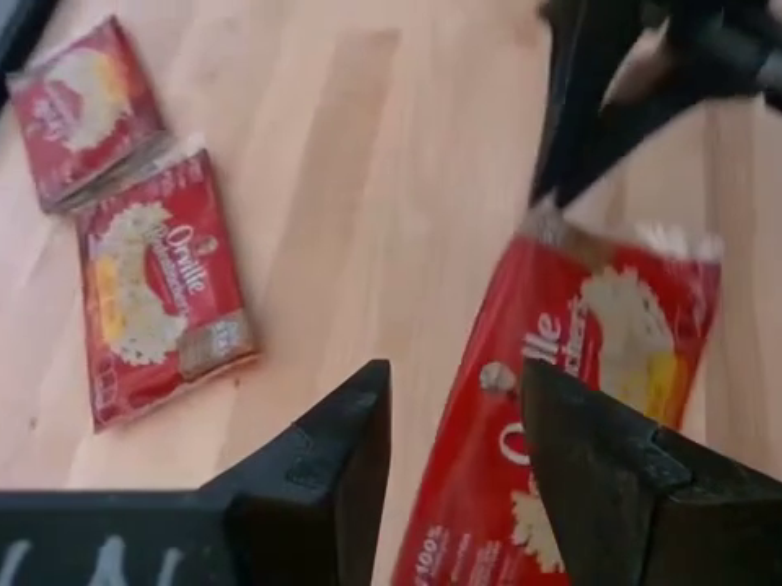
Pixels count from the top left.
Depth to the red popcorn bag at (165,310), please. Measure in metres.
I'd say 0.304 m.
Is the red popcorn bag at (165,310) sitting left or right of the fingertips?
Should be left.
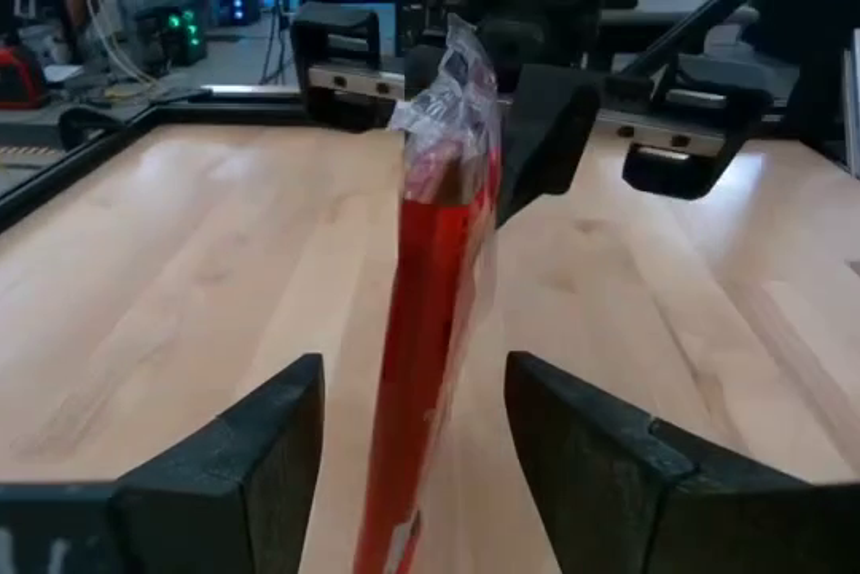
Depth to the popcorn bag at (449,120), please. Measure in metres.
I'd say 0.077 m.
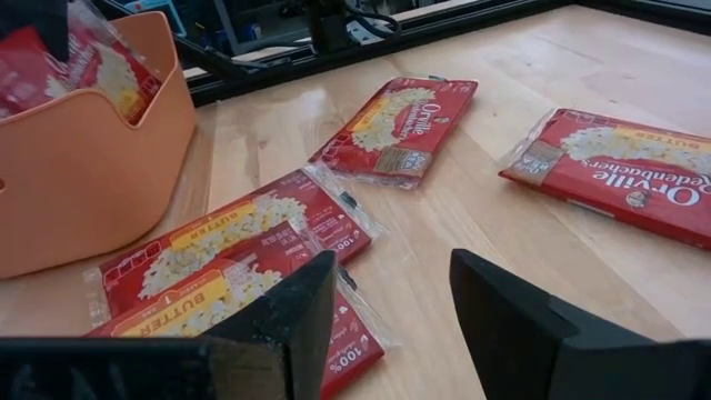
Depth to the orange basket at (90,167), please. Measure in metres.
I'd say 0.229 m.
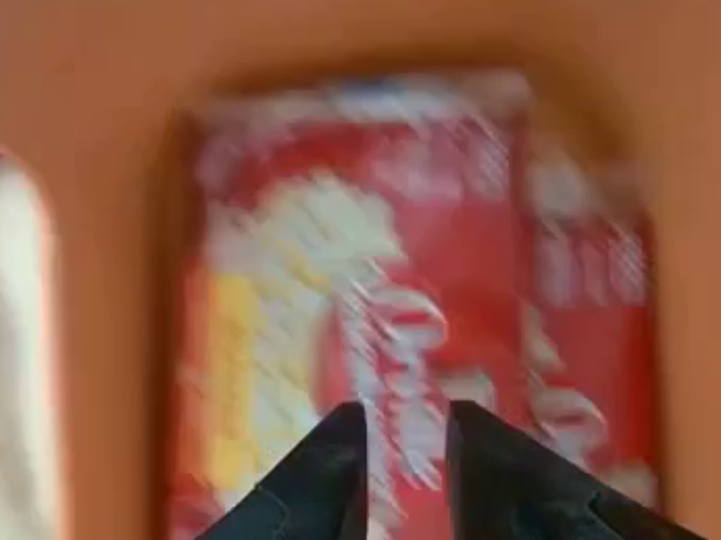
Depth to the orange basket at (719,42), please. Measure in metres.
I'd say 0.139 m.
